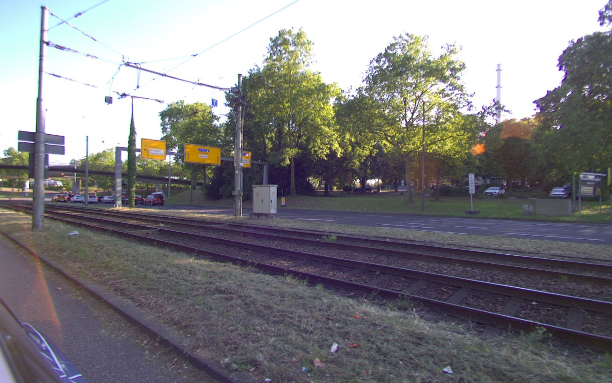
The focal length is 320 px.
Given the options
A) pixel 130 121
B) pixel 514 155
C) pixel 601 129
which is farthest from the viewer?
pixel 514 155

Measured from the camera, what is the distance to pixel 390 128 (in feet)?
104

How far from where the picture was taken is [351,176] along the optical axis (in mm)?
44875

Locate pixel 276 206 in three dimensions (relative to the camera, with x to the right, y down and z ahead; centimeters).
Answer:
(-127, 84, 1662)

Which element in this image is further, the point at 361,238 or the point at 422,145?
the point at 422,145

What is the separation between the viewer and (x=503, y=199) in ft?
142

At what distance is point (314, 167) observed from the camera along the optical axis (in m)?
48.0

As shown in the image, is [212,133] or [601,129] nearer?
[601,129]

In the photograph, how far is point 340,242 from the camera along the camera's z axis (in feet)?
34.8

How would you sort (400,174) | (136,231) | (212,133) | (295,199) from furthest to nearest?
(400,174) → (212,133) → (295,199) → (136,231)

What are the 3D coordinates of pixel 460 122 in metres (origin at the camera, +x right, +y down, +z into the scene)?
(15.67, -6.51, 31.30)

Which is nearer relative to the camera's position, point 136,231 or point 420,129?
point 136,231

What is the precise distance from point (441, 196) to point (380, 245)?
43.5 metres

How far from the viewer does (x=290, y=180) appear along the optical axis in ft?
152

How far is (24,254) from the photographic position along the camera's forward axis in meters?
7.58

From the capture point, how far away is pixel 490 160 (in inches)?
2271

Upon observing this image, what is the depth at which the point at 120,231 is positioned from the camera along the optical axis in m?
13.1

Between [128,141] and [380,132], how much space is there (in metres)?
24.0

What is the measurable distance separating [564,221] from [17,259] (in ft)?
88.7

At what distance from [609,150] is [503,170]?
104 ft

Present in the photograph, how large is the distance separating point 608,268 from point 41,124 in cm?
1715

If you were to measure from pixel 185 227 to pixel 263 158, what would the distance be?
3362 cm

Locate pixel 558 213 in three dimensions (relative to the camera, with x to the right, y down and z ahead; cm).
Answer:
(1795, 158, 2218)
